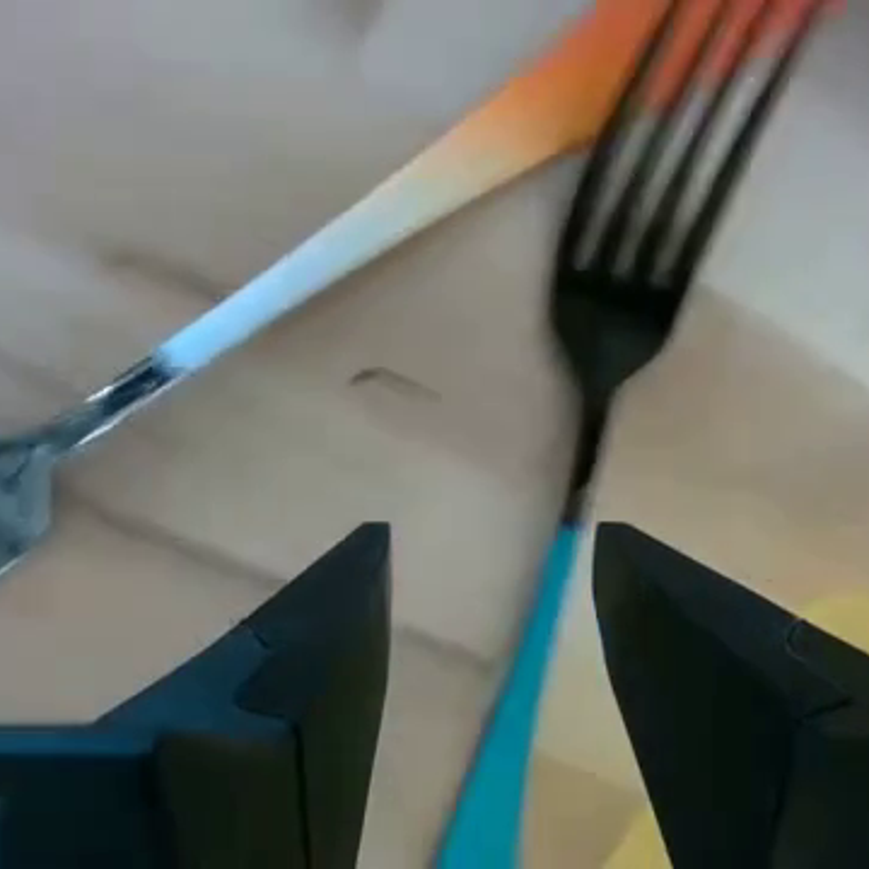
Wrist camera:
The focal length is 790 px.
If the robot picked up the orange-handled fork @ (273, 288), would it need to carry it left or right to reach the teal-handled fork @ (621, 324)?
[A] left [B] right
B
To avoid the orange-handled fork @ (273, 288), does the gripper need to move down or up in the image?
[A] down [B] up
A
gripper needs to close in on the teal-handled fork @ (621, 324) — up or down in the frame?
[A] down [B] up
B
